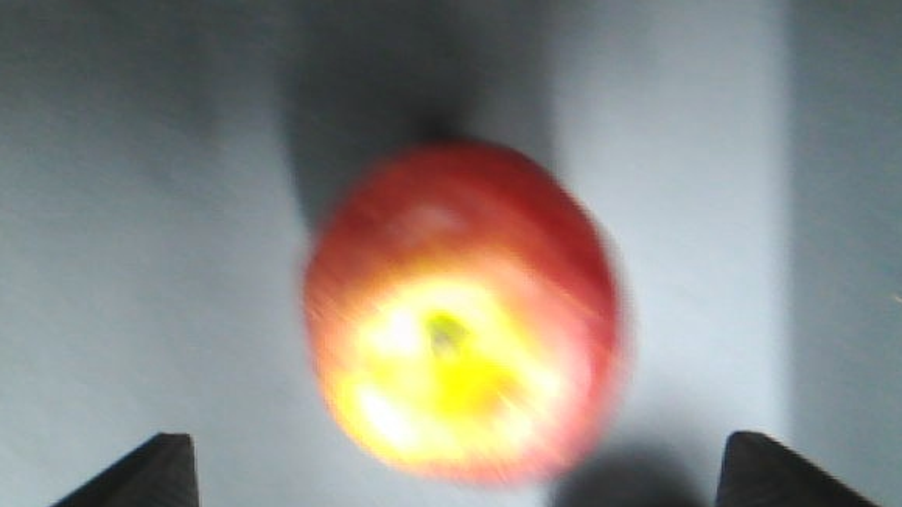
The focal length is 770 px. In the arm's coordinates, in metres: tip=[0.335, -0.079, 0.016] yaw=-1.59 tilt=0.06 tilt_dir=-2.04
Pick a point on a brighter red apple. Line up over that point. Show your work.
Brighter red apple: at (462, 310)
Going straight down, the gripper lands at: (448, 386)
Gap right in the picture ~ 0.003 m
Gap up in the picture ~ 0.016 m
Picture right, in the arm's axes = (cos(yaw), sin(yaw)) = (cos(-1.59), sin(-1.59)) = (-0.019, -1.000)
Picture up, in the arm's axes = (-sin(yaw), cos(yaw)) = (1.000, -0.019)
Move = gap right * picture right + gap up * picture up = 0.003 * (-0.019, -1.000) + 0.016 * (1.000, -0.019) = (0.016, -0.003) m
New position = tip + move = (0.335, -0.079) + (0.016, -0.003) = (0.351, -0.082) m
Length of the move = sqrt(0.016**2 + (-0.003)**2) = 0.016 m
Lined up before the move (within 0.02 m)? 0.016 < 0.02, so yes
